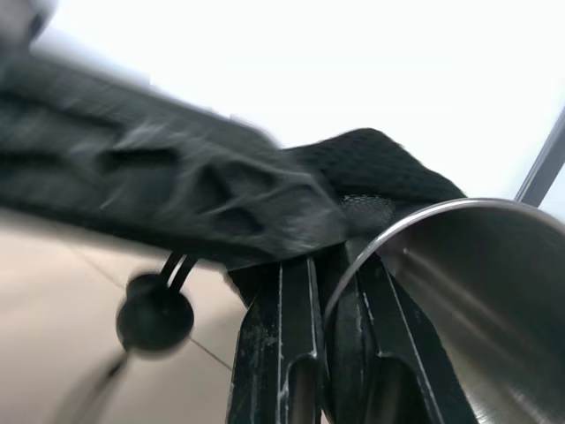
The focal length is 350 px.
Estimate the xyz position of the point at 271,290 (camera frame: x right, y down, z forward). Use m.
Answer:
(-0.001, 0.014, 0.062)

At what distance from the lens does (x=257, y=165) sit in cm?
6.2

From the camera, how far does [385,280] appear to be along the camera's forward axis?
66mm

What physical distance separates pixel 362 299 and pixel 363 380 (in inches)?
0.54

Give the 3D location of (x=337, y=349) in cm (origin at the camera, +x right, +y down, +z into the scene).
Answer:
(1.1, 2.5, 6.2)

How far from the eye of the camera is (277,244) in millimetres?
66

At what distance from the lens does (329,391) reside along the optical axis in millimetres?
62

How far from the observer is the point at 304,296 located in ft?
0.203

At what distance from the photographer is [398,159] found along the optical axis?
0.089m

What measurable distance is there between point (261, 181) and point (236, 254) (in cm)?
1.4

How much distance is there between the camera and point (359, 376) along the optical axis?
0.061 meters

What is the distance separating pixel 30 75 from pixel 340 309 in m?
0.068

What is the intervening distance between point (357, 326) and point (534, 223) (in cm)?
4.4

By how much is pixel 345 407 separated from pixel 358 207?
0.132ft

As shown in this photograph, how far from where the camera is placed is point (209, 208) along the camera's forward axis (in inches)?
2.38

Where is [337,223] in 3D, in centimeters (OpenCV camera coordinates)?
(1.2, 0.2, 6.9)

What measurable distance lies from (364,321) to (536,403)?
3.09 inches

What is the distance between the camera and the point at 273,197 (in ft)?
0.214
